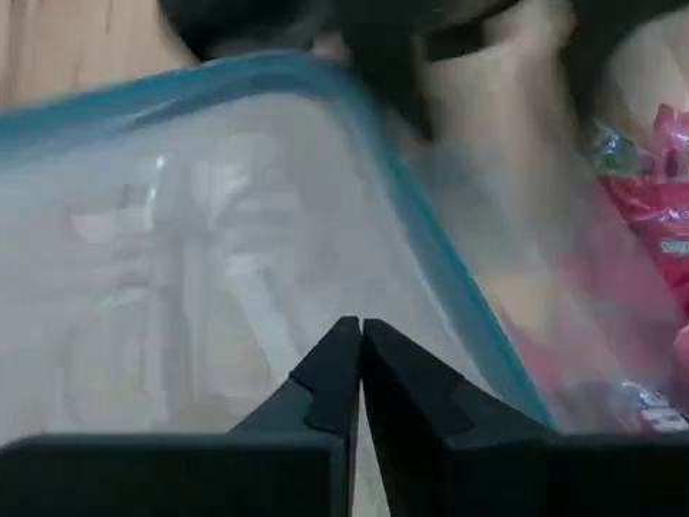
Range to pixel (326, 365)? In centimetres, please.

7.9 centimetres

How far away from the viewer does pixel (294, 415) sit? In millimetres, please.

61 millimetres

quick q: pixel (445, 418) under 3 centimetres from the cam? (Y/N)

N

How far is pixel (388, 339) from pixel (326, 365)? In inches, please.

0.7 inches

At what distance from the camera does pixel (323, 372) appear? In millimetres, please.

76 millimetres

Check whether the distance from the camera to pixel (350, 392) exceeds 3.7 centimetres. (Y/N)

Y

